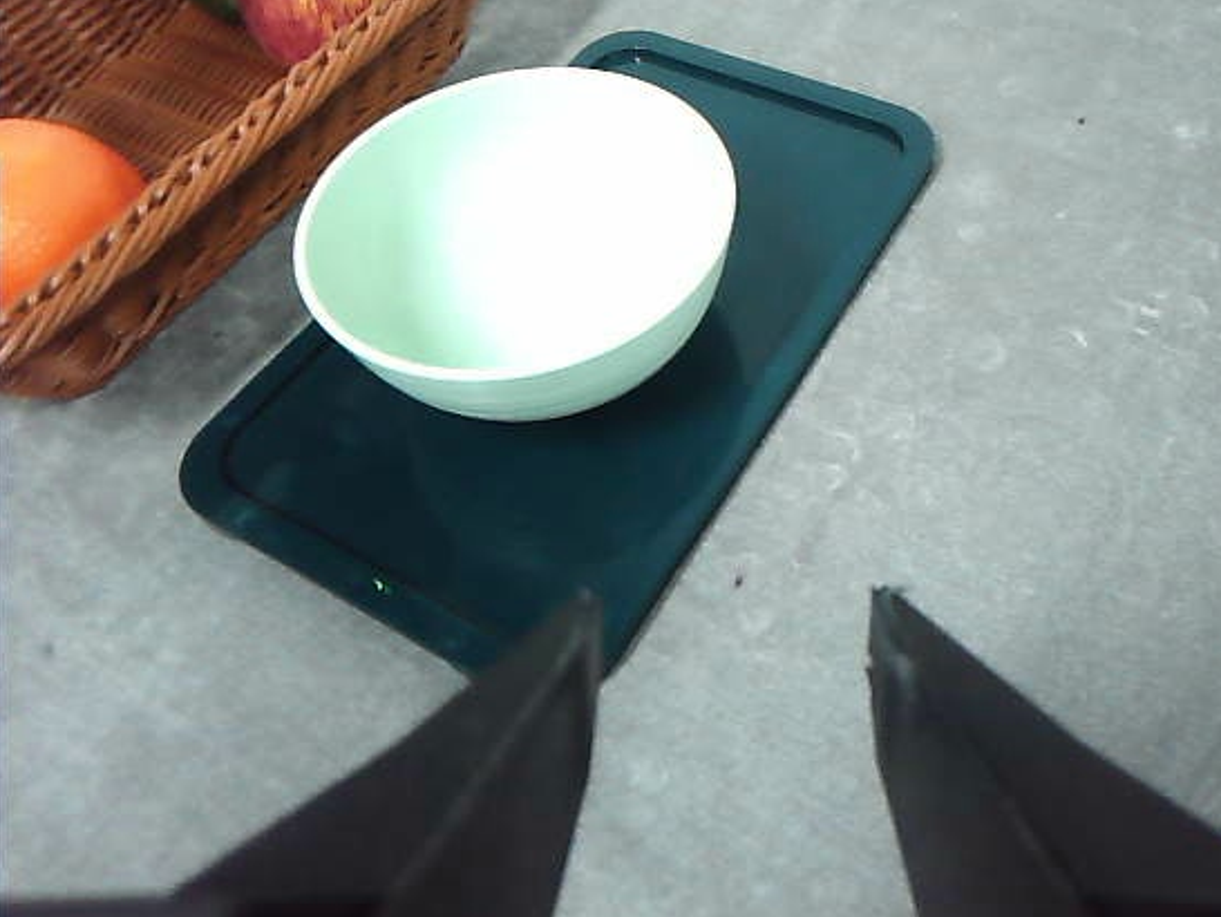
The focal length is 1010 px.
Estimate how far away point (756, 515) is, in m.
0.313
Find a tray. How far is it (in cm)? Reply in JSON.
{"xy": [450, 524], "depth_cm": 31.4}
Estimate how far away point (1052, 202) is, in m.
0.382
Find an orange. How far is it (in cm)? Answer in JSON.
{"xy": [63, 188], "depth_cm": 32.7}
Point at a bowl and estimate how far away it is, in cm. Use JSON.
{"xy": [510, 249], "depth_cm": 36.2}
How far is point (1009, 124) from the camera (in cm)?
40.8
